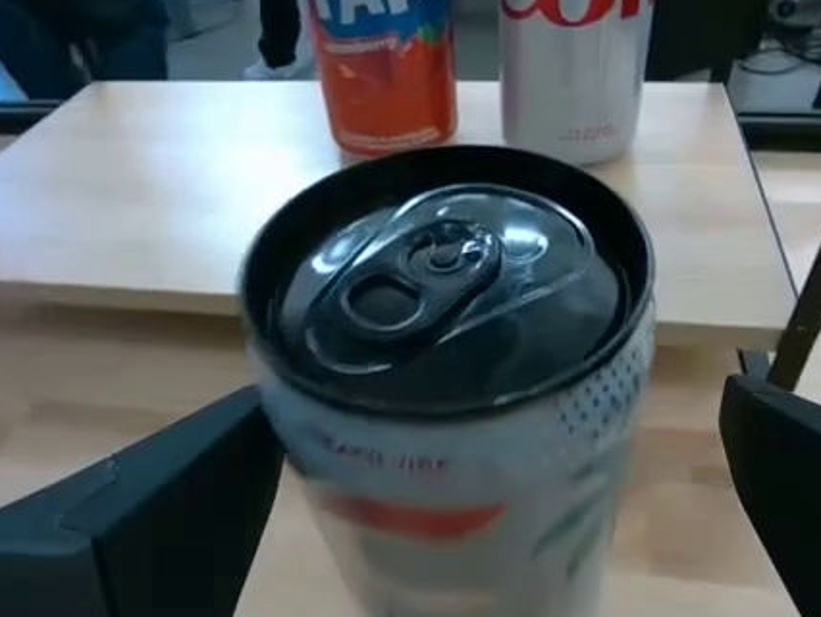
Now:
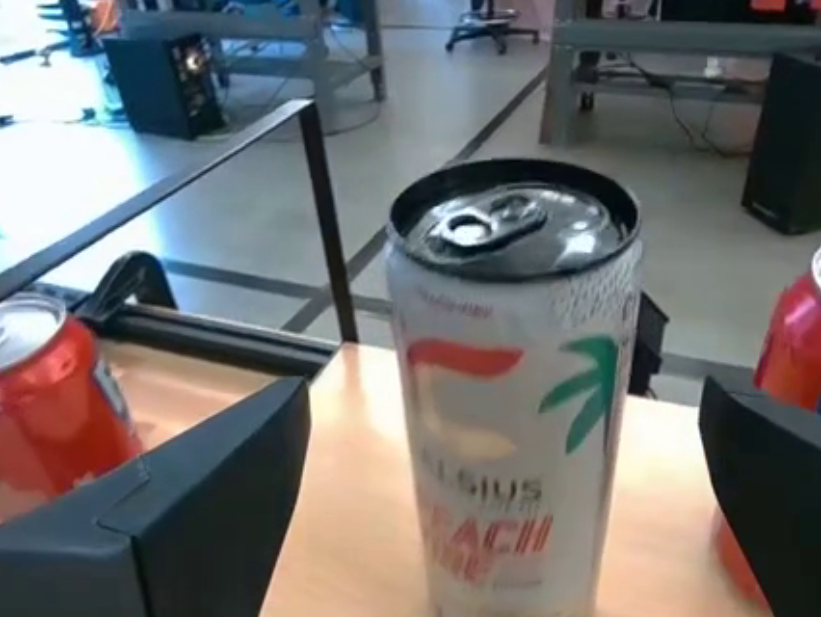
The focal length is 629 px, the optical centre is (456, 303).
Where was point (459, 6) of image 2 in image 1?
out of view
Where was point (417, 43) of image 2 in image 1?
out of view
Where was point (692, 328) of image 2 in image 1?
hidden
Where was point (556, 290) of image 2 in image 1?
moved
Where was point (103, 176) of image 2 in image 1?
out of view
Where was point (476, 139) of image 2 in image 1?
hidden
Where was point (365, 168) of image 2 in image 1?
[229, 68]
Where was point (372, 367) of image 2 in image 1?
[111, 92]
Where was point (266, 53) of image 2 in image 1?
out of view
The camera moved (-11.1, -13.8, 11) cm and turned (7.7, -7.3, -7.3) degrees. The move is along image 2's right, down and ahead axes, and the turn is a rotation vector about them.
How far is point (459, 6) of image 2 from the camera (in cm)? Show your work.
Same point in image 1: out of view, so can't triangulate
Depth ≈ 441.8 cm
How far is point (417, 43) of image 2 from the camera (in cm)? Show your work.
Same point in image 1: out of view, so can't triangulate
Depth ≈ 447.1 cm
